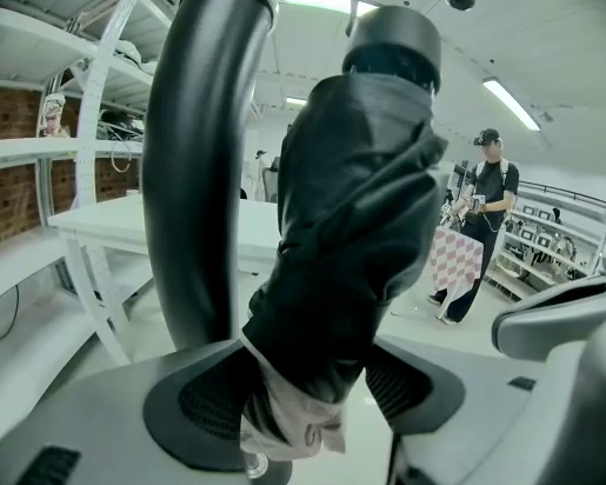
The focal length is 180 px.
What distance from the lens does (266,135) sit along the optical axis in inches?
175.12

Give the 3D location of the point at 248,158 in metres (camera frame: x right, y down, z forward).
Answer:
(-1.222, -1.907, 3.755)

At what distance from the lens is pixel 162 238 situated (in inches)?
3.21

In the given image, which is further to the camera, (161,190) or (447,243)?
(447,243)

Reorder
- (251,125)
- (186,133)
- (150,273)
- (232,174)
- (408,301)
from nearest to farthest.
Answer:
(186,133)
(232,174)
(150,273)
(408,301)
(251,125)

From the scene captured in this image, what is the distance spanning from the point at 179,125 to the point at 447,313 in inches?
80.21

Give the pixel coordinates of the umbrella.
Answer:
[353,223]

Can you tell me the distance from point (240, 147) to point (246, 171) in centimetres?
440.3

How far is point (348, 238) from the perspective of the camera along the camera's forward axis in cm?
7.6

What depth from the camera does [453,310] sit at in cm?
129.7

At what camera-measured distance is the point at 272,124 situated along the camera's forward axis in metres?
4.36

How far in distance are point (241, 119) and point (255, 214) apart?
1.685 ft

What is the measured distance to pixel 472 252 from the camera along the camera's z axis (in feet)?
3.54

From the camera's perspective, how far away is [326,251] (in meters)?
0.08

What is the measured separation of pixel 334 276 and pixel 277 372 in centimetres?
6.3

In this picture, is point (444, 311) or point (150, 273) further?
point (444, 311)

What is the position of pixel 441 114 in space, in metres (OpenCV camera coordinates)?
(2.642, -2.508, 2.477)

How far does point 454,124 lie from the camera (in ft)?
8.45
